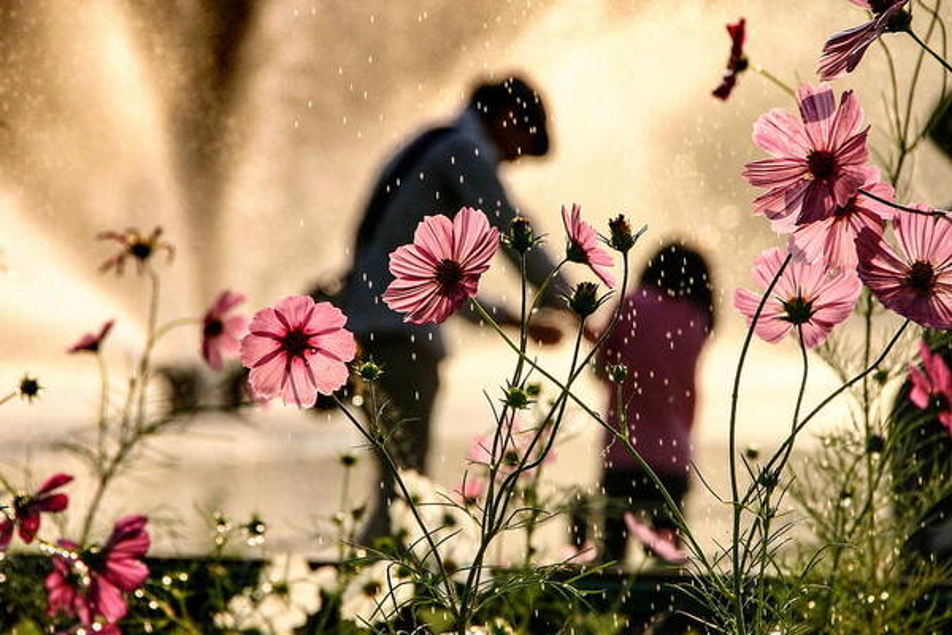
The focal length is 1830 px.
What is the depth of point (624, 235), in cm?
102.9
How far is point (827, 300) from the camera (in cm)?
107.1
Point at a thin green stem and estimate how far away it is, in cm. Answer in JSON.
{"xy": [735, 448], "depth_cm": 102.2}
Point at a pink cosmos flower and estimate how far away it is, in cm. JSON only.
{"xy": [809, 156], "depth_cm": 101.8}
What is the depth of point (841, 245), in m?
1.036
